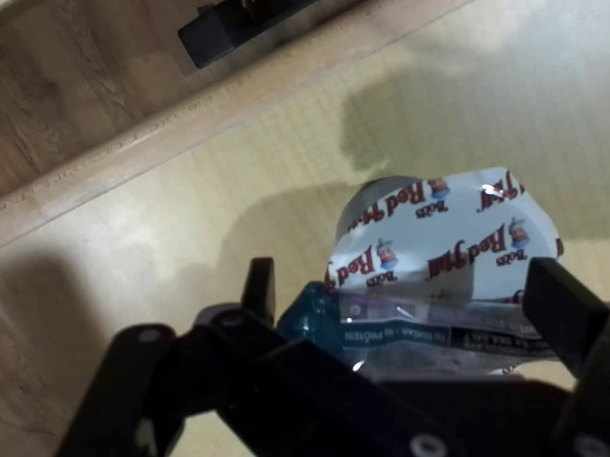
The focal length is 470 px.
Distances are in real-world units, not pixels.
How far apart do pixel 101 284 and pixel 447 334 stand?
0.19m

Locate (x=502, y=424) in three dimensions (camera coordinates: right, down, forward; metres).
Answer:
(0.036, 0.036, 0.084)

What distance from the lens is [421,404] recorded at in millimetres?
87

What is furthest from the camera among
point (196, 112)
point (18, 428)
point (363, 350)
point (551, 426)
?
point (18, 428)

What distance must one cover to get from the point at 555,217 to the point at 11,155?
42.61 inches

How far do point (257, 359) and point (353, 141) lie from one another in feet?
0.57

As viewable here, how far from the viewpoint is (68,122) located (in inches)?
39.25

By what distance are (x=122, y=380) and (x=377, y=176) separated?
0.19m

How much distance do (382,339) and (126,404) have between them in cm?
10.0

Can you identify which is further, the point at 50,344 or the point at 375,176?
the point at 50,344

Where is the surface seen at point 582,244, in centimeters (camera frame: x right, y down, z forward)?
(16.2, 0.9, 26.9)

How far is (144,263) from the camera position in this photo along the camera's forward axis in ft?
0.86

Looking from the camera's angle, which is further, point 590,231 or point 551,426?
point 590,231

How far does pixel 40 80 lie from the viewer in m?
0.97

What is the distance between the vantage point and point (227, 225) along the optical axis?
0.850 ft

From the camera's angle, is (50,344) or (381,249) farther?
(50,344)

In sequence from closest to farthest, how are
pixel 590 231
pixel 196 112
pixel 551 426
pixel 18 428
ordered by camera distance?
pixel 551 426, pixel 196 112, pixel 590 231, pixel 18 428

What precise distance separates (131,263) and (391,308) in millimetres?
158

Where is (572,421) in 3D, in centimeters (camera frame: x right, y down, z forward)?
(4.3, 3.1, 7.3)

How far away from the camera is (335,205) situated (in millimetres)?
258

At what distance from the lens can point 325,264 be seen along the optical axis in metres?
0.27

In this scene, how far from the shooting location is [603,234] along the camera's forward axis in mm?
267

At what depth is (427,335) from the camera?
0.546 feet
